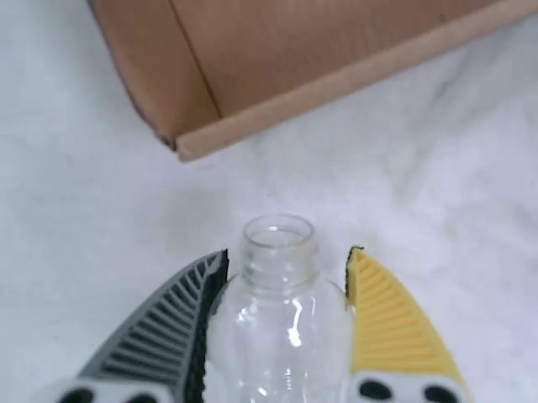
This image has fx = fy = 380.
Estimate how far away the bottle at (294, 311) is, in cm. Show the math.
Physical size ≈ 3.8 cm
Edge pixels: (212, 307), (353, 314)
Size in pixels = √((353 − 212)² + (314 − 307)²) = 141 px
Depth = focal length × physical size / size in pixels = 380 × 3.8 / 141 = 10.2 cm
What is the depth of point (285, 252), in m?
0.104
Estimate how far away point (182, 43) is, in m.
0.121
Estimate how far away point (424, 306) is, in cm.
13.6
